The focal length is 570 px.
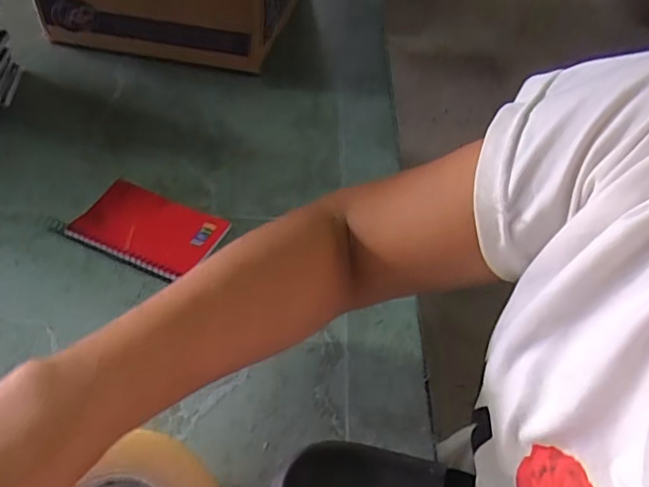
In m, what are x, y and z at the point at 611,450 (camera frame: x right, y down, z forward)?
(0.120, 0.087, 0.237)

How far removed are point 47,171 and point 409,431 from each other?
1.401 ft

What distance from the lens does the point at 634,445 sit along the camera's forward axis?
0.230 m

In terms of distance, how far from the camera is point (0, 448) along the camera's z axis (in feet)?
0.635

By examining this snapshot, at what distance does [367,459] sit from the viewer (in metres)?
0.371

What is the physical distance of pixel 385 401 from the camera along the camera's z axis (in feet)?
1.424

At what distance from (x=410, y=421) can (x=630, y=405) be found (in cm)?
21.5

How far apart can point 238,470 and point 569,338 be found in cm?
24.8

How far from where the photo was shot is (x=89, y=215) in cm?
53.3

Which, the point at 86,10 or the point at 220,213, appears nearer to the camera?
the point at 220,213

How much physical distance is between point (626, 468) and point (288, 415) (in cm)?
24.3

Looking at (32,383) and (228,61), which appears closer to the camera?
(32,383)

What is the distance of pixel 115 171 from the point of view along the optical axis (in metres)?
0.569

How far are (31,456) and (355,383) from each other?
27.7 cm

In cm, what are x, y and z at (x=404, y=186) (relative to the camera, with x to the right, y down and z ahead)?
(4.8, -3.4, 33.7)

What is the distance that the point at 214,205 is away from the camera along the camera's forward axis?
21.75 inches

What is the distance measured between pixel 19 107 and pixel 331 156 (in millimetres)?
360

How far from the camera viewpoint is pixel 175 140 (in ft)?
1.989

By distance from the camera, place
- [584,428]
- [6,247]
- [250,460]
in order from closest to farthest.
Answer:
[584,428] → [250,460] → [6,247]

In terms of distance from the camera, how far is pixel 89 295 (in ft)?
1.553

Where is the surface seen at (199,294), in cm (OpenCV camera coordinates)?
(-6.0, 2.4, 27.0)

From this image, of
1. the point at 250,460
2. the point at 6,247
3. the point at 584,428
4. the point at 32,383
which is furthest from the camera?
the point at 6,247

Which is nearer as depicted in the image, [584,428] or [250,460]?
[584,428]
